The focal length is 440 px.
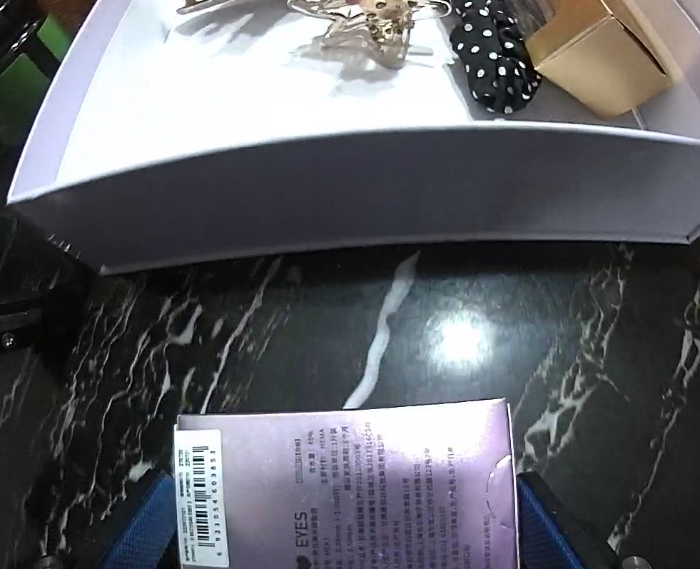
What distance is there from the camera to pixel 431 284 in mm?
138

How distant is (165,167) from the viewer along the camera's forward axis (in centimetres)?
9.6

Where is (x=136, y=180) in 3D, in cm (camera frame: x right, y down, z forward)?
(-5.3, -2.8, 10.0)

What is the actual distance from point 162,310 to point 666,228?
0.178 meters

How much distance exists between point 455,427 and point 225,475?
0.188 feet

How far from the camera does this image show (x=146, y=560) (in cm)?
7.9

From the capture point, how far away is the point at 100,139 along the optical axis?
14.6 centimetres

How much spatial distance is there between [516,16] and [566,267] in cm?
10.1

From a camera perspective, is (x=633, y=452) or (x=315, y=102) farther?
(x=315, y=102)

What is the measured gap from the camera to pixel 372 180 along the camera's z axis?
108 millimetres

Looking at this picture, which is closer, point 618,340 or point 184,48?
point 618,340

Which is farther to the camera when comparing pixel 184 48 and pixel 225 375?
pixel 184 48

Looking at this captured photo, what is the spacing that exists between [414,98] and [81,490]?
19.5 centimetres

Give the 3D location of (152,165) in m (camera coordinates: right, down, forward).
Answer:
(-0.046, -0.030, 0.095)

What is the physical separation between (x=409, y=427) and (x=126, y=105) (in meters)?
0.172

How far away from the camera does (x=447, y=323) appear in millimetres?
133

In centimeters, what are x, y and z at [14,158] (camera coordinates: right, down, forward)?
(-19.1, -8.2, 19.4)

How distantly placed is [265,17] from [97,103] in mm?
97

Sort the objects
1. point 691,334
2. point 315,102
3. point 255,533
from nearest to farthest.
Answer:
1. point 255,533
2. point 691,334
3. point 315,102

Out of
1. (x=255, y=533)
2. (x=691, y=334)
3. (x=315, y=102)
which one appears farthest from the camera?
(x=315, y=102)

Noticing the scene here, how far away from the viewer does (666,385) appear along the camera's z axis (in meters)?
0.117

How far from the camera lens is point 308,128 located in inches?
6.33

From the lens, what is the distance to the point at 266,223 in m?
0.127
